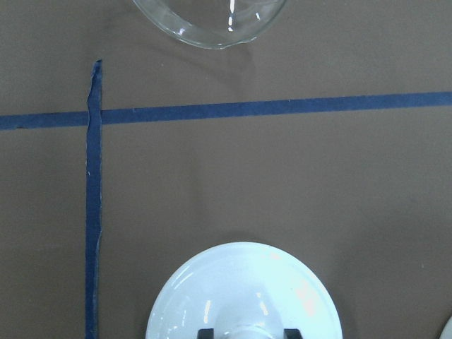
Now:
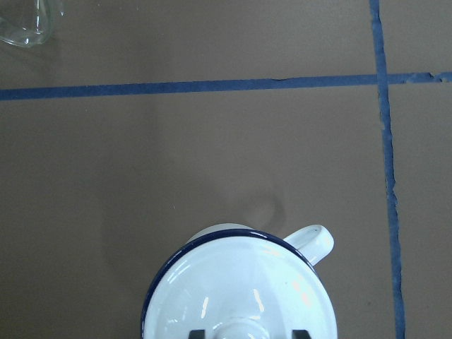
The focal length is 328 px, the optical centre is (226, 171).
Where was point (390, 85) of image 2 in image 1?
out of view
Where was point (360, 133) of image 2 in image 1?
out of view
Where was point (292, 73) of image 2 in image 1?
out of view
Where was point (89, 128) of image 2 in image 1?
[296, 155]
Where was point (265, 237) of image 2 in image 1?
out of view
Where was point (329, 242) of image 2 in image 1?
out of view
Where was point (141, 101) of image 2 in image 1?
[362, 119]
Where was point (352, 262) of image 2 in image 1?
out of view
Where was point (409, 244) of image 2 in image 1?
out of view
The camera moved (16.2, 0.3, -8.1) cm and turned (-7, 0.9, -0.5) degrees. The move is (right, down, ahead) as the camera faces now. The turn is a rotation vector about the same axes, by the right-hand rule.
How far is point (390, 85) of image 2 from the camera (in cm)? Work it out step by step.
Match in image 1: out of view, so can't triangulate
Estimated depth ≈ 30.3 cm
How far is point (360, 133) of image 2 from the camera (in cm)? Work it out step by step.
Match in image 1: out of view, so can't triangulate
Estimated depth ≈ 30.0 cm
